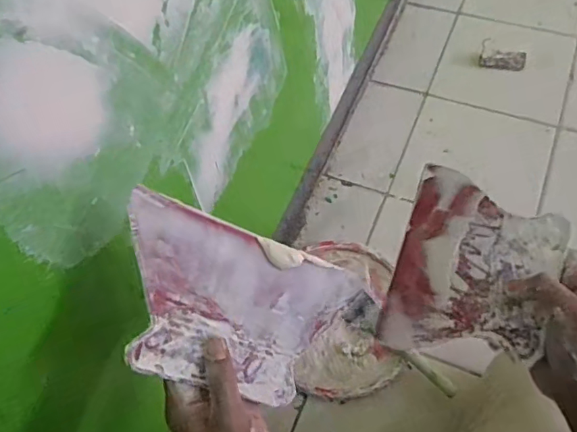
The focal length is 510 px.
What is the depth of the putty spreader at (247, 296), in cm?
42.2
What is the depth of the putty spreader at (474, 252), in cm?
44.6
